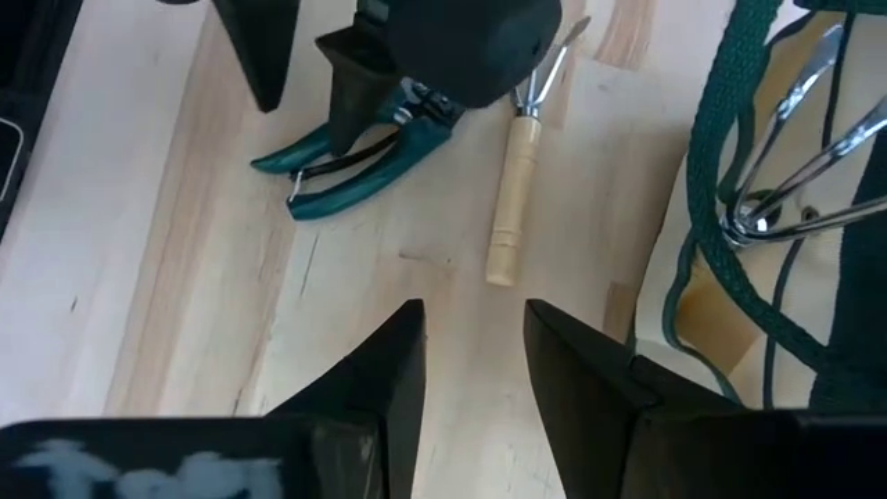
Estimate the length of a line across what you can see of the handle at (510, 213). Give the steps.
Physical span ≈ 9.5 cm
Endpoints: (498, 285), (528, 117)
Span in pixels = √((528 - 498)² + (285 - 117)²) = 171 px
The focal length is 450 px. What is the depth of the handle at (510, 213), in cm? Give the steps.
Distance = focal length × physical span / span in pixels = 450 × 9.5 / 171 = 25.0 cm
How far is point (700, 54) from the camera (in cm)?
27.9
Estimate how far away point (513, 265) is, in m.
0.25
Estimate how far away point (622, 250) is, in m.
0.26
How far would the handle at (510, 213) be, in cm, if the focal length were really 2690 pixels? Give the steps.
Distance = focal length × physical span / span in pixels = 2690 × 9.5 / 171 = 149.4 cm
